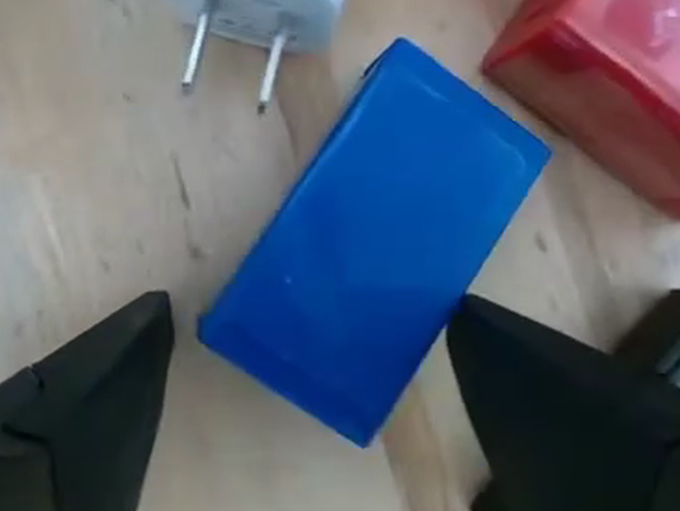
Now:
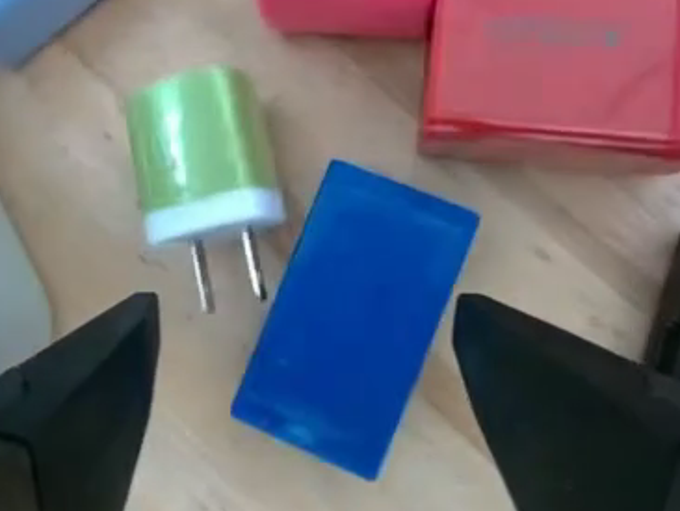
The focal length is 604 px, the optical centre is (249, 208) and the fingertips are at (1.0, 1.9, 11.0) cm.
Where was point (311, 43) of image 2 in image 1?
out of view
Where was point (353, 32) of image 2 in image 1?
out of view
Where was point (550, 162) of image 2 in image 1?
[614, 150]
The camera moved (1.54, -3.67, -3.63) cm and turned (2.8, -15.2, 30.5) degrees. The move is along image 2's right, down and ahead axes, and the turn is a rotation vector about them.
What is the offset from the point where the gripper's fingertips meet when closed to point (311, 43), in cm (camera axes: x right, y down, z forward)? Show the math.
Same point in image 1: out of view, so can't triangulate
Depth by eye ≈ 15.2 cm
Right of the camera = (x − centre x) × depth ÷ focal length = (311 − 249) × 15.2 ÷ 604 = 1.6 cm
Down from the camera = (y − centre y) × depth ÷ focal length = (43 − 208) × 15.2 ÷ 604 = -4.2 cm
From the fingertips = (right, down, depth) − fingertips = (1.6, -4.2, 15.2) − (1.0, 1.9, 11.0) = (0.6, -6.1, 4.2) cm
Between the fingers? no
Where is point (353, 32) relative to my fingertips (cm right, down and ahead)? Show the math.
Same point in image 1: out of view, so can't triangulate
Depth by eye ≈ 14.3 cm
Right of the camera = (x − centre x) × depth ÷ focal length = (353 − 249) × 14.3 ÷ 604 = 2.5 cm
Down from the camera = (y − centre y) × depth ÷ focal length = (32 − 208) × 14.3 ÷ 604 = -4.2 cm
From the fingertips = (right, down, depth) − fingertips = (2.5, -4.2, 14.3) − (1.0, 1.9, 11.0) = (1.5, -6.1, 3.3) cm
Between the fingers? no
